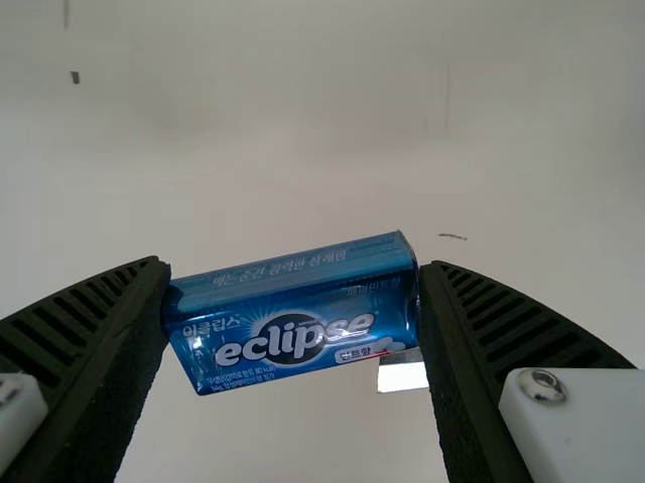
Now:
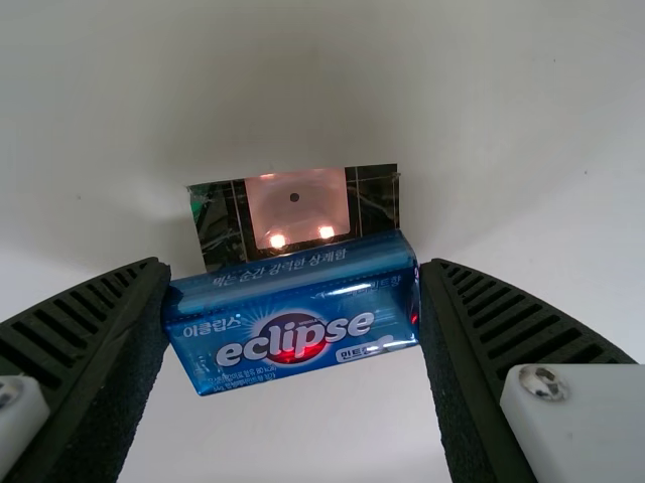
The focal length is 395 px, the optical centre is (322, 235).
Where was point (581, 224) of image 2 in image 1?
hidden
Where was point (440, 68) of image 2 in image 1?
hidden
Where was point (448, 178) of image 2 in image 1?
hidden
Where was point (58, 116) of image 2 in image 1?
hidden
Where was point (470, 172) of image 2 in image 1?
hidden
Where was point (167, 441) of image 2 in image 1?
[325, 463]
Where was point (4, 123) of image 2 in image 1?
hidden
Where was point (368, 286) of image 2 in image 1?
moved
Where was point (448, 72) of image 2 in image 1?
hidden
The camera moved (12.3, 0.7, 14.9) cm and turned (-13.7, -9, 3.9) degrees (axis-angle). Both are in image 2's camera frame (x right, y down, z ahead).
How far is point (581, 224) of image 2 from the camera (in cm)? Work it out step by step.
In image 1: hidden, so can't triangulate
Depth by eye ~ 13.8 cm
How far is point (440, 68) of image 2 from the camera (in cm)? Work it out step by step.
In image 1: hidden, so can't triangulate
Depth by eye ~ 11.5 cm
